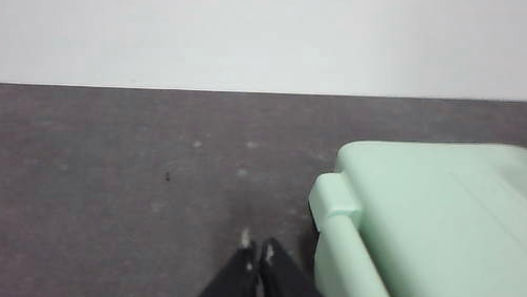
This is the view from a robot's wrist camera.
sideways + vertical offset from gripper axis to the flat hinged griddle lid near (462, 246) Right 0.105 m / down 0.068 m.
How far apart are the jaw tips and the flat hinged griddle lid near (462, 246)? 0.166 m.
